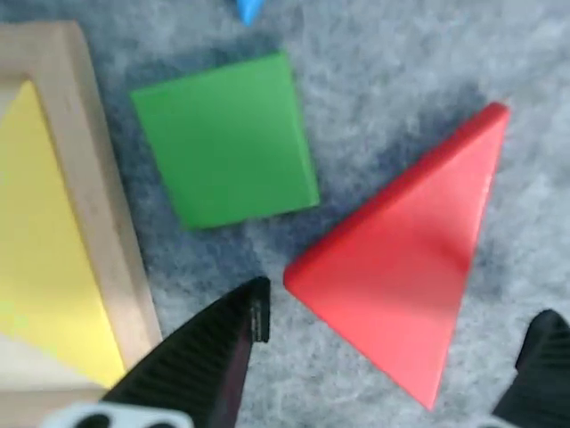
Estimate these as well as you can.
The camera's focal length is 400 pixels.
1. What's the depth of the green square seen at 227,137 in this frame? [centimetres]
Close to 9.0 cm.
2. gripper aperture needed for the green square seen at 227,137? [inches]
roughly 1.4 in
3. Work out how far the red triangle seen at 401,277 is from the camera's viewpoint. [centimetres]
Roughly 10.6 cm.
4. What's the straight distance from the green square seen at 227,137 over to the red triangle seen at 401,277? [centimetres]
~5.7 cm
